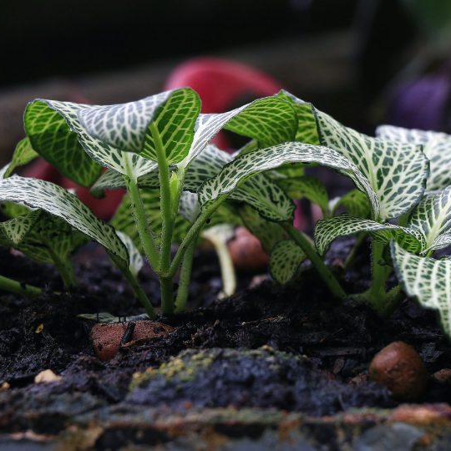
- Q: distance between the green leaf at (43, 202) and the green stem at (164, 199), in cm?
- Straight line: 3.1 centimeters.
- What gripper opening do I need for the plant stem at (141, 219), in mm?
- It's about 3 millimeters across.
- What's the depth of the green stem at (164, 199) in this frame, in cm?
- It's about 28.1 centimeters away.
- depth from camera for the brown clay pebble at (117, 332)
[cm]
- 29.0 centimeters, roughly.
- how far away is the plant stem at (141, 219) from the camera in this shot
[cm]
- Estimated at 28.9 centimeters.
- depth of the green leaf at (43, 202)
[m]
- Roughly 0.274 meters.
